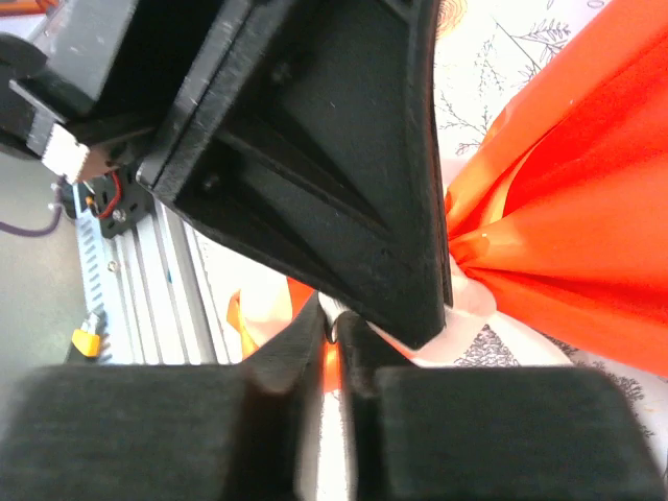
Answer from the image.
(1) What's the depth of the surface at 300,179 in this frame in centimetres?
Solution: 9.1 centimetres
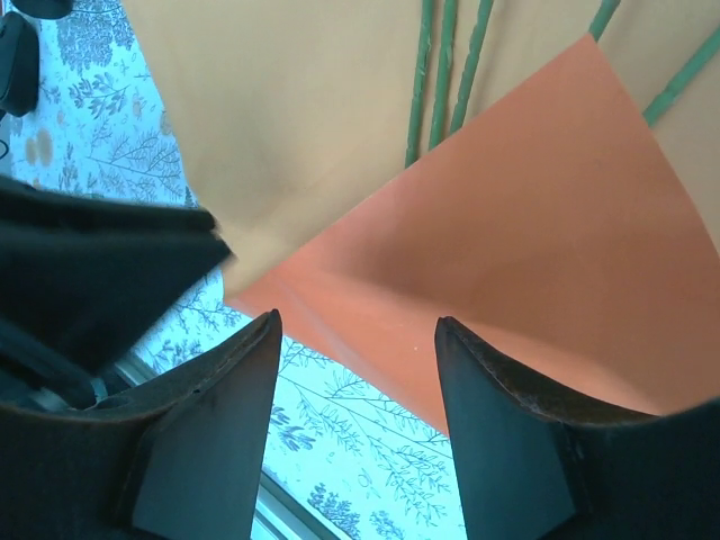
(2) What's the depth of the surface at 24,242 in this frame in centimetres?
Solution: 15.6 centimetres
